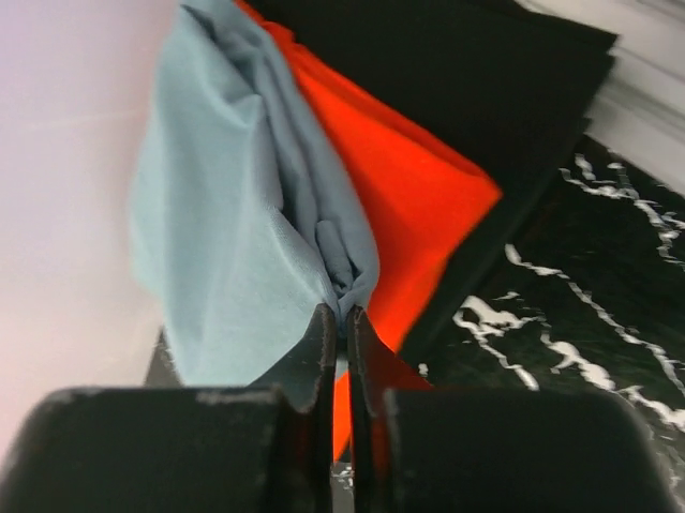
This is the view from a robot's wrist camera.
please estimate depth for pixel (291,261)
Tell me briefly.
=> The camera is 0.179 m from pixel (291,261).
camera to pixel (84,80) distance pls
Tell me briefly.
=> Depth: 0.263 m.
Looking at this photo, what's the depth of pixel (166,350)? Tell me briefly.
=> 0.480 m or so.
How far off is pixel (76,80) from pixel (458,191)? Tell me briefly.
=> I'd say 0.243 m.
